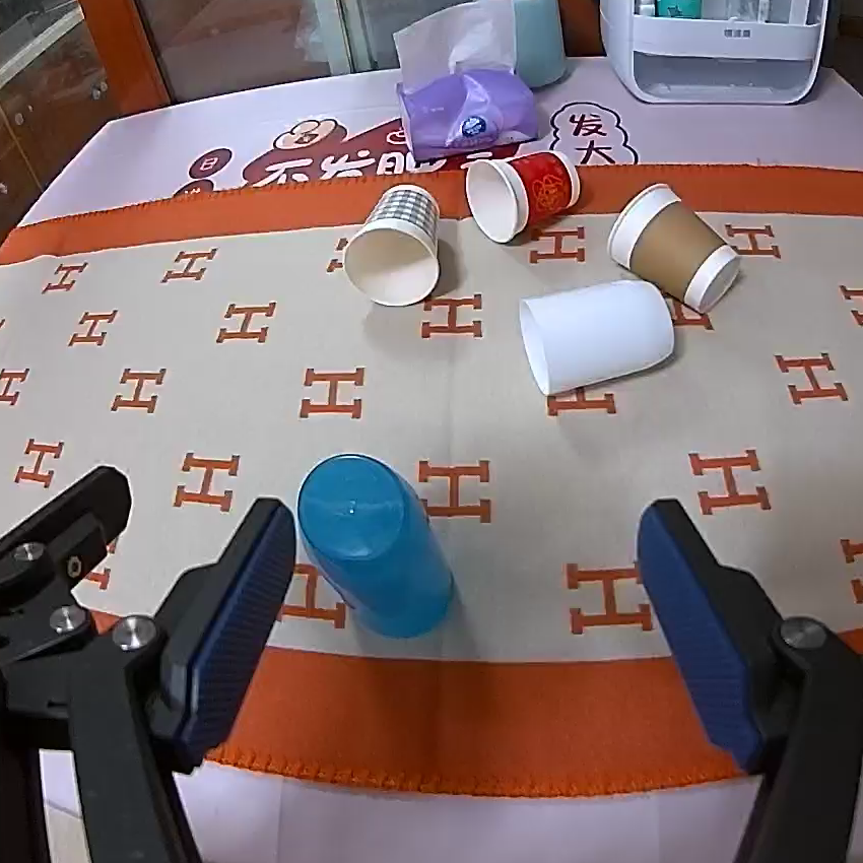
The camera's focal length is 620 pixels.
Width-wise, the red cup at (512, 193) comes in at 58 mm.
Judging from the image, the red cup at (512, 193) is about 97 mm long.
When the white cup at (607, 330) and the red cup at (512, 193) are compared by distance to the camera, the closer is the white cup.
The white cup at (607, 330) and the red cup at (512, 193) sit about 153 mm from each other.
